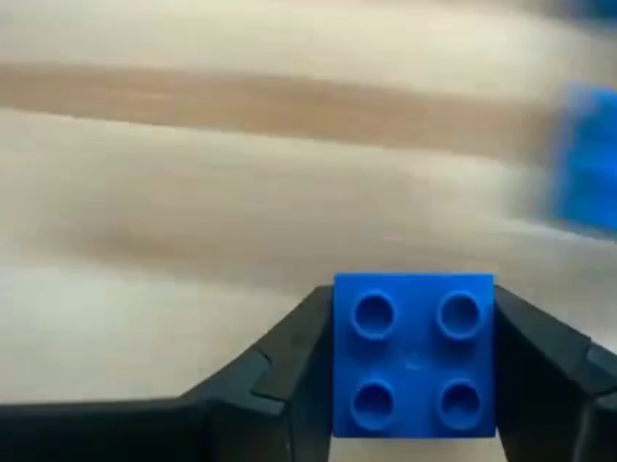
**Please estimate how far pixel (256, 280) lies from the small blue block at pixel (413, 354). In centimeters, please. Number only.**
5.8

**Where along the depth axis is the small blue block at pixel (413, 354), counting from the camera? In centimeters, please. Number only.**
8.6

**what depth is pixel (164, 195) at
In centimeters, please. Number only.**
13.9

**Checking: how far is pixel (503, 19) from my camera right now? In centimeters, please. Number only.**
12.7

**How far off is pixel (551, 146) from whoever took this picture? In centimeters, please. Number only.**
12.2

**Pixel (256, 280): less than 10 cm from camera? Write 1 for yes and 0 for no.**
0

